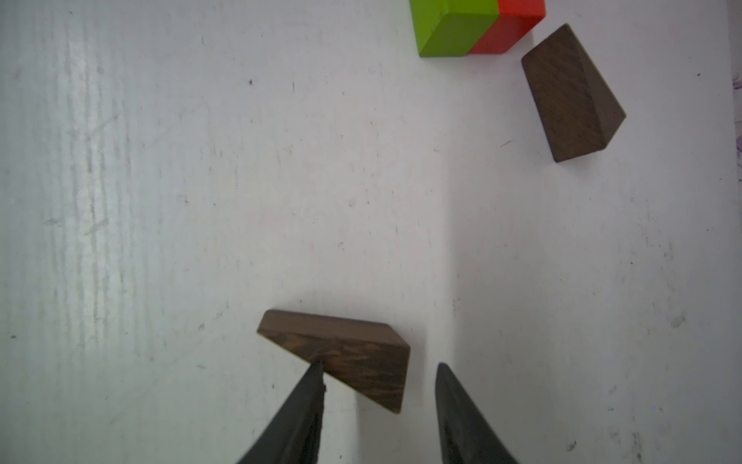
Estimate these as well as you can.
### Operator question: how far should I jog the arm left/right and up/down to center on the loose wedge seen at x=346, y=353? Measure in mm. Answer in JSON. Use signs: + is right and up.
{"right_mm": -11, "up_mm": 3}

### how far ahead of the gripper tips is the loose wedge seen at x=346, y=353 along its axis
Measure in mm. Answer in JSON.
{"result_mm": 7}

